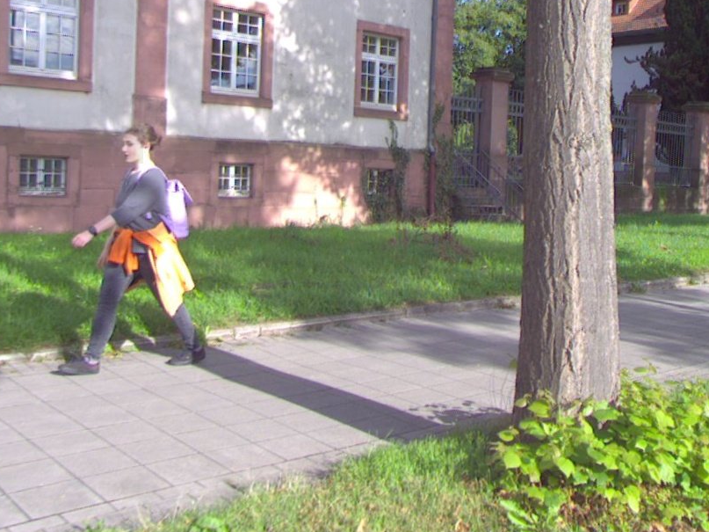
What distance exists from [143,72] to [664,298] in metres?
9.96

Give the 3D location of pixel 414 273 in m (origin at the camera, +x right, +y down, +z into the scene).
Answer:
(0.65, 0.08, 9.47)

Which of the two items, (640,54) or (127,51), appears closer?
(127,51)

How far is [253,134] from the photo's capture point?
17078 millimetres

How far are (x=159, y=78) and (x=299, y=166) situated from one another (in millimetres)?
3492

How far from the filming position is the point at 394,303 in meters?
7.95

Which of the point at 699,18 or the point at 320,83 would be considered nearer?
the point at 320,83

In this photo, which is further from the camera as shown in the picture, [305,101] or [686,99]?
[686,99]

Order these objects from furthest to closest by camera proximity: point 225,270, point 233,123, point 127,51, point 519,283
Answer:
1. point 233,123
2. point 127,51
3. point 519,283
4. point 225,270

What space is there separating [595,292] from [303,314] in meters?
3.90

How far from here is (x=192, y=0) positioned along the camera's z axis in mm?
15929

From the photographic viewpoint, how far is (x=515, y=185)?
72.9ft

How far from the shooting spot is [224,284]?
839cm

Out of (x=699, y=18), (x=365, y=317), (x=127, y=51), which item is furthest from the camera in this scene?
(x=699, y=18)

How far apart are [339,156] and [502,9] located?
97.3 feet

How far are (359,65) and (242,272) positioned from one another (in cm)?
1082

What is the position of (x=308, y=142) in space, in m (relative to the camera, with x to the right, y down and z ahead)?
(-0.93, -2.47, 17.97)

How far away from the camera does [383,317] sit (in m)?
7.69

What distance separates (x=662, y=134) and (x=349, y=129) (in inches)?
673

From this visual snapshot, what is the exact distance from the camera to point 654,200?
26.4 metres

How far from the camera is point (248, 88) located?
1710 cm

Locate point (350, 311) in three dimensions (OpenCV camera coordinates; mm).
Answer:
(-32, 370, 7504)

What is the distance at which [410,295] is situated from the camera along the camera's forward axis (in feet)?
27.1
